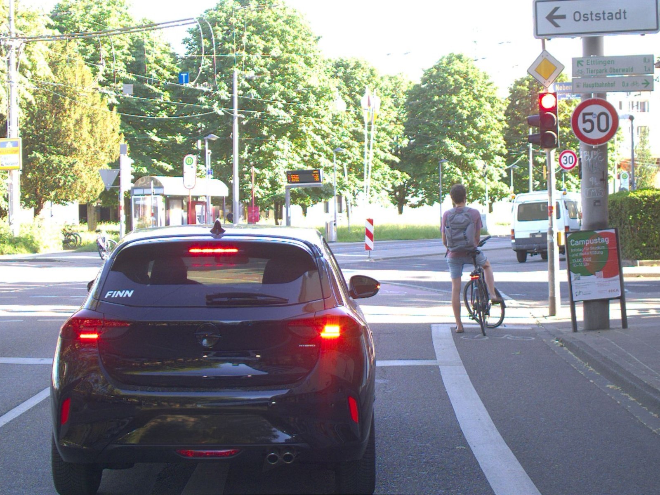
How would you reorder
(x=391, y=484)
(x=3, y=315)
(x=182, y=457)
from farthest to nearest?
(x=3, y=315)
(x=391, y=484)
(x=182, y=457)

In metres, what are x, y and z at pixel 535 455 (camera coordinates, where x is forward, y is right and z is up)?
(9.02, 1.31, -1.31)

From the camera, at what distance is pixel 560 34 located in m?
17.5

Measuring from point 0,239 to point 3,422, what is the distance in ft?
152

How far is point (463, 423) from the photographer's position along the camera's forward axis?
10.4m

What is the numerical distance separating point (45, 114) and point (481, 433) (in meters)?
55.9

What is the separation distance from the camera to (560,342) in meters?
17.0

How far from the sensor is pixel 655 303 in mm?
23157

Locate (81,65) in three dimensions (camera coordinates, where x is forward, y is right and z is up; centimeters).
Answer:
(6356, -1121, 816)

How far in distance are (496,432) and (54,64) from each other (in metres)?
53.2

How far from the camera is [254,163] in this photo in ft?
248

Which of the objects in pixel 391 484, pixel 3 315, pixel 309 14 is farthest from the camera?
pixel 309 14

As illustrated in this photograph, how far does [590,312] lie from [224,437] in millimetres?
15427

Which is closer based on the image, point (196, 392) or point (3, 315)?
point (196, 392)

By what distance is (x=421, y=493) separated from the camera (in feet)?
25.5

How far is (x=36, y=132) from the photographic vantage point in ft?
206

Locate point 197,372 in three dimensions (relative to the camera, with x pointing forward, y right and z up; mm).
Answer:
(6961, -653, -612)

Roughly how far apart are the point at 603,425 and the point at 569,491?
7.93 ft

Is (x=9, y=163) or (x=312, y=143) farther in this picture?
(x=312, y=143)

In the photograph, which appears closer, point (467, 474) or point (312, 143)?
point (467, 474)

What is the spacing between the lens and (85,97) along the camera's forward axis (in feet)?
207

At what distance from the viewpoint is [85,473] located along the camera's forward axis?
7231mm

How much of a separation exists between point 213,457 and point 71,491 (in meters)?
0.85
